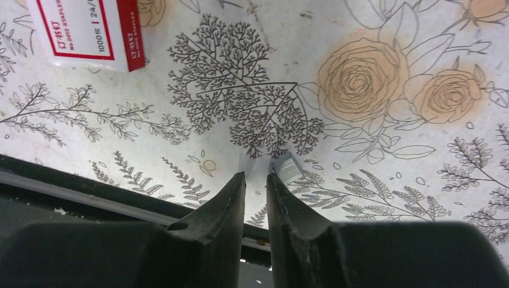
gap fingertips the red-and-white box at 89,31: 104 millimetres
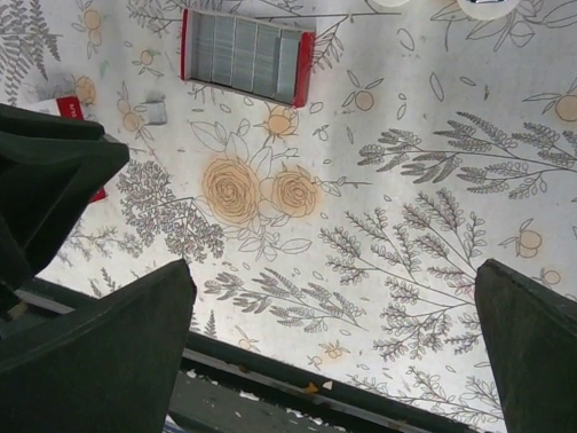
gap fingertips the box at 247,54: 141 millimetres
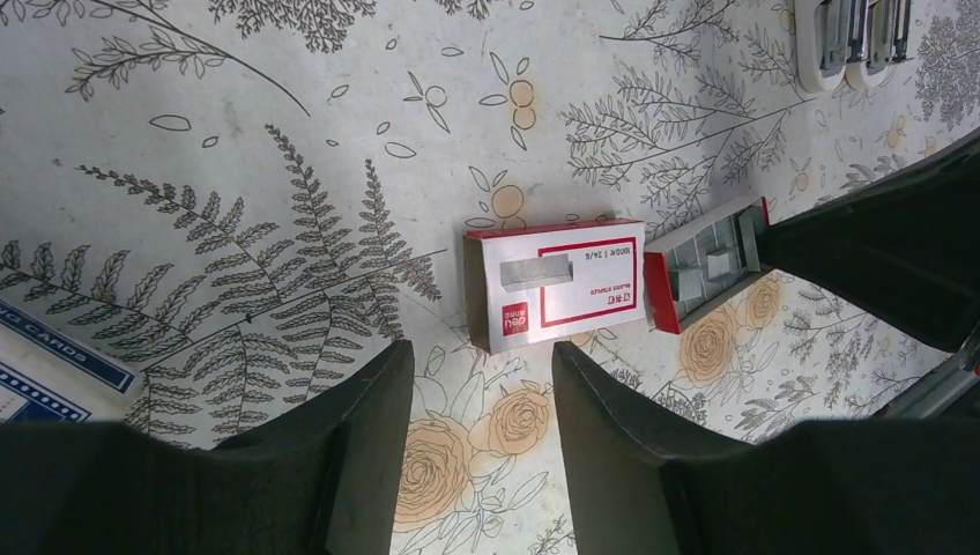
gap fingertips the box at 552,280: 35 millimetres
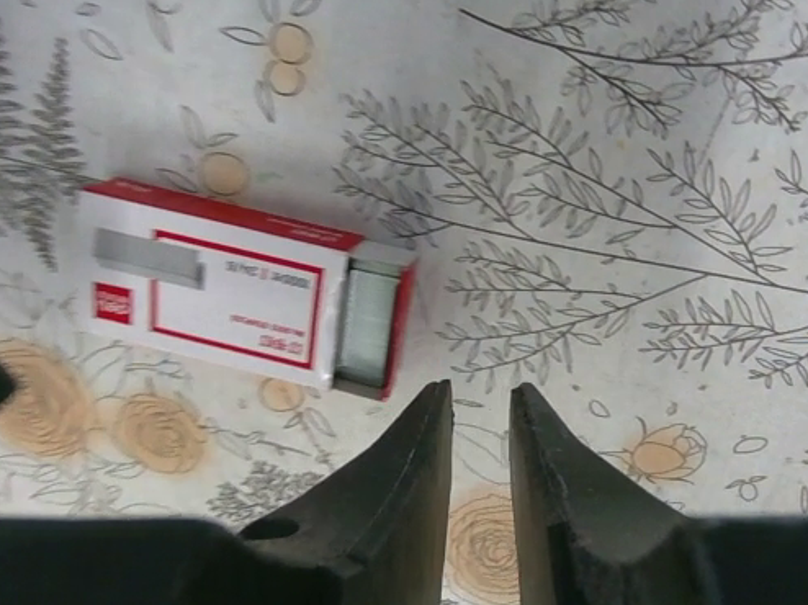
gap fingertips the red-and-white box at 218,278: 70 millimetres
